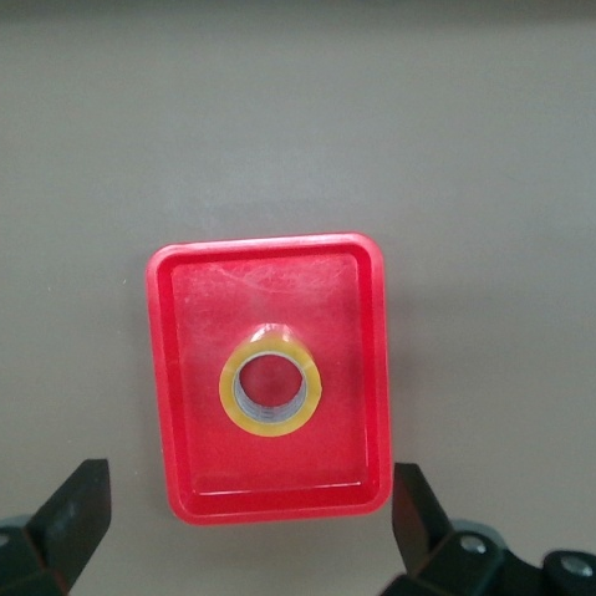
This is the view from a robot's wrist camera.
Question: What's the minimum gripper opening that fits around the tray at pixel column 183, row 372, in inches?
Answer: Best guess: 10.5 inches.

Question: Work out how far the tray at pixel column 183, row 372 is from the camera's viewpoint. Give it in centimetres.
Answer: The depth is 57.5 centimetres.

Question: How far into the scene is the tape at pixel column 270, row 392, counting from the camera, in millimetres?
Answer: Somewhere near 580 millimetres.

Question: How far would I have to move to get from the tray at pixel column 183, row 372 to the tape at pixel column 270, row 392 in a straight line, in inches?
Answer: Straight line: 4.2 inches.

